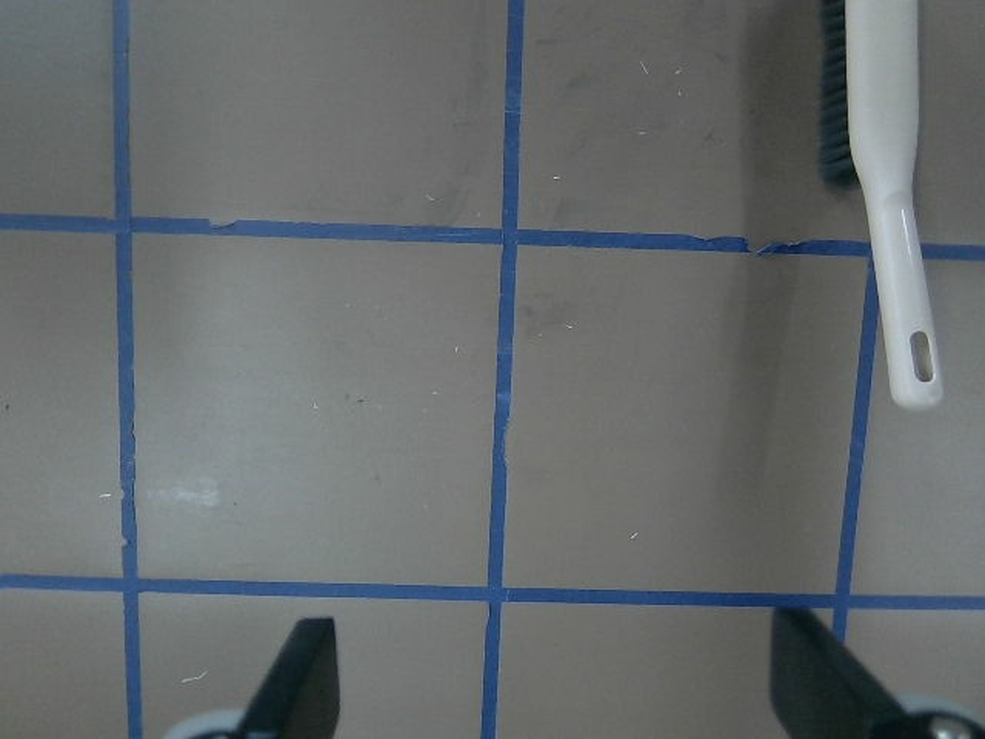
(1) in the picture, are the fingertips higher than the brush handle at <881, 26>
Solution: No.
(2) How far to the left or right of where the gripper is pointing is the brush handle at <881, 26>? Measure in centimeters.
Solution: 19.9 cm to the right, roughly.
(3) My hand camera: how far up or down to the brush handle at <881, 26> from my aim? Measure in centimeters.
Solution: Target offset 22.3 cm up.
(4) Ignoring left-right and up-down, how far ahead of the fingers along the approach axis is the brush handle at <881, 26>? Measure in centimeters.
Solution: 25.9 cm or so.
